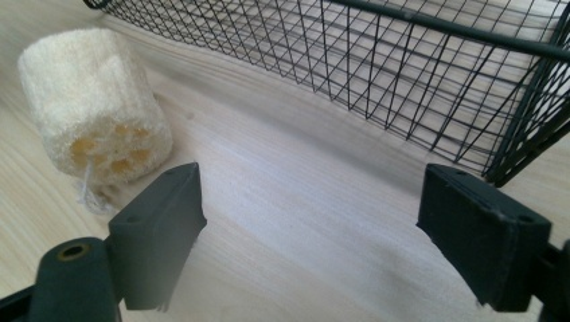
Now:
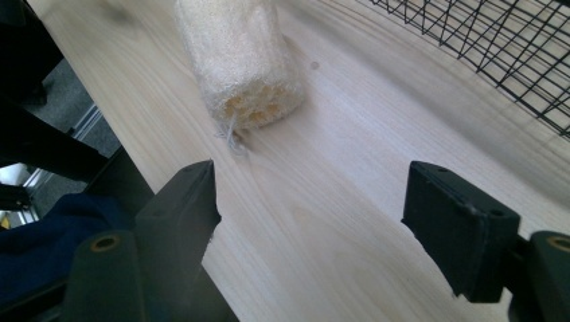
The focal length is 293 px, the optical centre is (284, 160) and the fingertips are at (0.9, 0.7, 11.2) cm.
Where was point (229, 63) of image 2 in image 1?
[70, 103]
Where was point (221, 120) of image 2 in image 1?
[73, 173]
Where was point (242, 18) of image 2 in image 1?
[92, 64]
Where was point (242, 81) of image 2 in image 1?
[86, 118]
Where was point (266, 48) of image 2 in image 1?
[118, 89]
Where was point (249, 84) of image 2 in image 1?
[95, 122]
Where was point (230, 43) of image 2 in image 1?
[74, 85]
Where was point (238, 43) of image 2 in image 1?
[83, 84]
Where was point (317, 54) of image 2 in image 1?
[192, 106]
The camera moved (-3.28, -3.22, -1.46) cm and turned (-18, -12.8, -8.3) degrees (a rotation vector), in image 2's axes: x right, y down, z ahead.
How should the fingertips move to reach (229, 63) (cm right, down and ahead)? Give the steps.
Same point in image 1: (70, 103)
Lens distortion: small
Without the rotation = (70, 103) rotated by (18, 12.8, 8.3) degrees = (155, -15)
Disparity in y = -15 - 63 = -78 px
Pixels from centre = -15 - 160 = -175 px
Depth = (focal length * move down - pixels from centre * move ahead) / disparity = (293 * (-3.22) - (-175) * (-1.46)) / (-78) = (-943.46 - 255.5) / (-78) = -1198.96 / (-78) = 15.4 cm
Right of the camera = (x - centre x) * depth / focal length = (229 - 284) * 15.4 / 293 = -2.9 cm
Down from the camera = (y - centre y) * depth / focal length = (63 - 160) * 15.4 / 293 = -5.1 cm
Offset = (right, down, depth) - fingertips = (-2.9, -5.1, 15.4) - (0.9, 0.7, 11.2) = (-3.8, -5.8, 4.2) cm
Between the fingers? no
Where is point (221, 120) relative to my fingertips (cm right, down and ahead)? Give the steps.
Same point in image 1: (73, 173)
Lens distortion: small
Without the rotation = (73, 173) rotated by (18, 12.8, 8.3) degrees = (159, 59)
Disparity in x = 159 - 221 = -62 px
Pixels from centre = 159 - 284 = -125 px
Depth = (focal length * move right - pixels from centre * move ahead) / disparity = (293 * (-3.28) - (-125) * (-1.46)) / (-62) = (-961.04 - 182.5) / (-62) = -1143.54 / (-62) = 18.4 cm
Right of the camera = (x - centre x) * depth / focal length = (221 - 284) * 18.4 / 293 = -4.0 cm
Down from the camera = (y - centre y) * depth / focal length = (120 - 160) * 18.4 / 293 = -2.5 cm
Offset = (right, down, depth) - fingertips = (-4.0, -2.5, 18.4) - (0.9, 0.7, 11.2) = (-4.9, -3.2, 7.2) cm
Between the fingers? no
